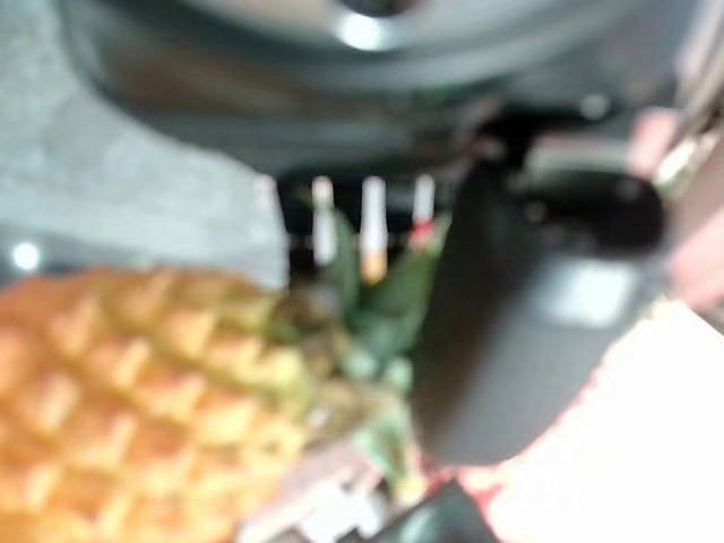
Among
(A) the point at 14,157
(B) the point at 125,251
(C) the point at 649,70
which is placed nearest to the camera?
(C) the point at 649,70

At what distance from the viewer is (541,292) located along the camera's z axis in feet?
0.144

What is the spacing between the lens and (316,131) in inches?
2.17

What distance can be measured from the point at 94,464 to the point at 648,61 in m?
0.128

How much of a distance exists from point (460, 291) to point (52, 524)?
107mm

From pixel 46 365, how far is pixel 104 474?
0.031 m

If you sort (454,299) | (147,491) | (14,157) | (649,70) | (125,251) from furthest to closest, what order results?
(125,251)
(14,157)
(147,491)
(454,299)
(649,70)

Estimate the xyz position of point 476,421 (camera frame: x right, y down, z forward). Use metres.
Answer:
(0.020, 0.028, 0.071)

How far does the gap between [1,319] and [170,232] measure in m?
0.555

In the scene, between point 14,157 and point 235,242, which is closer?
point 14,157

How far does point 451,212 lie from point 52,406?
10.4 cm

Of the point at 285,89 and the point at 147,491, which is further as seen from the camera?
the point at 147,491

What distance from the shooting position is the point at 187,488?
0.094 meters

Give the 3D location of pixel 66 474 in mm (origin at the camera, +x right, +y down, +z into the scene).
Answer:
(-74, 45, 80)

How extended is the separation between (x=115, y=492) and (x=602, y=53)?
0.127 metres

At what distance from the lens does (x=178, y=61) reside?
4.1cm

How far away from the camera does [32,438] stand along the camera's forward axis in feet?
0.262

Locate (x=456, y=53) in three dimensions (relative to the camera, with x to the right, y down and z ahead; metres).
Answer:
(0.010, -0.029, 0.043)

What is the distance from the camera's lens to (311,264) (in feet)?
0.495

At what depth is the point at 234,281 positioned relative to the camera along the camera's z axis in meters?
0.121

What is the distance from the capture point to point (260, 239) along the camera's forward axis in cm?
67.6

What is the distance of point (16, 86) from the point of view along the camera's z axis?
0.359 m

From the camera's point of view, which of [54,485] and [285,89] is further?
[54,485]
